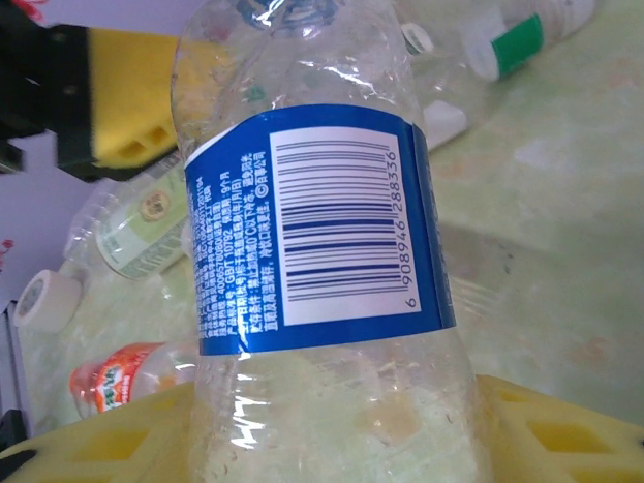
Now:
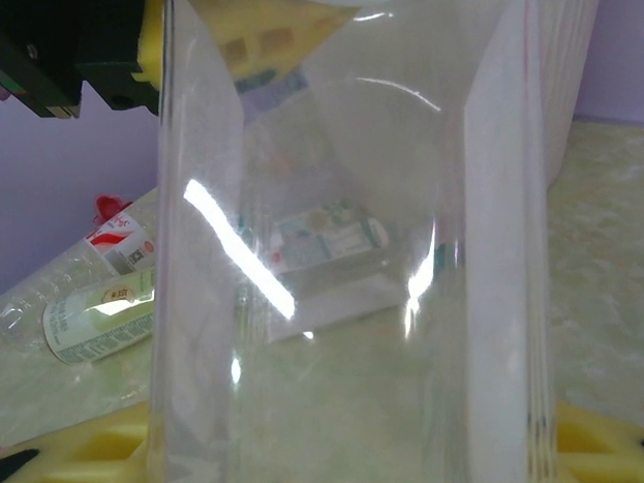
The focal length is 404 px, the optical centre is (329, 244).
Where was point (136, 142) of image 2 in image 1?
hidden
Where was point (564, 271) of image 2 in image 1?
out of view
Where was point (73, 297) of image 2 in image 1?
[116, 213]
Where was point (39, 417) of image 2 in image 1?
[131, 330]
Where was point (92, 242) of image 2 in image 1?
hidden
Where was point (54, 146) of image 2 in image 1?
hidden
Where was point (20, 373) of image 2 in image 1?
[109, 296]
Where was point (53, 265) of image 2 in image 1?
[98, 190]
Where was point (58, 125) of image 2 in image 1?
hidden
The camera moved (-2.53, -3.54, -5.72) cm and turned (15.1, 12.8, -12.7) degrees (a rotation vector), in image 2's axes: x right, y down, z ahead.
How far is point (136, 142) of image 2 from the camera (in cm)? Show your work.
In image 1: hidden, so can't triangulate
Estimated depth: about 62.3 cm
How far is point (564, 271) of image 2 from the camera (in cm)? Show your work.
In image 1: out of view, so can't triangulate
Estimated depth: about 30.6 cm
